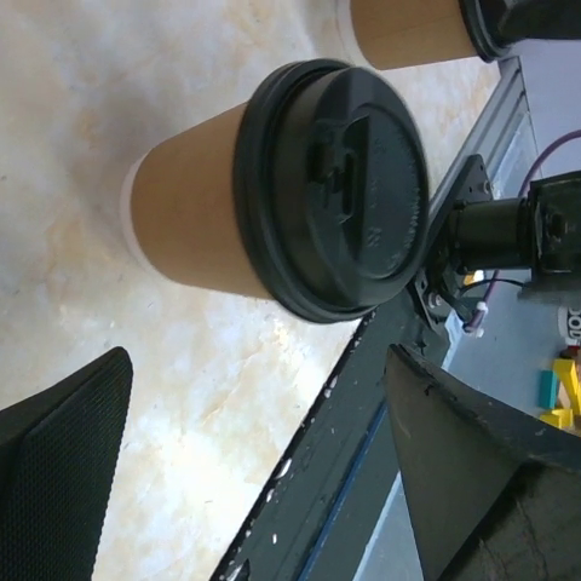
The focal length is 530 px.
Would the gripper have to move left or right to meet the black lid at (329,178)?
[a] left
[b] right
[b]
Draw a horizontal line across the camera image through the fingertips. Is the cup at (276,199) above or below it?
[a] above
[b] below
[a]
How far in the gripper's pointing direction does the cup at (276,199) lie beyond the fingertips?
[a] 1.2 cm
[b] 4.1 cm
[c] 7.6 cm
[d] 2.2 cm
[b]
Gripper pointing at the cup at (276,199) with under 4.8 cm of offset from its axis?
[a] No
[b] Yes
[b]
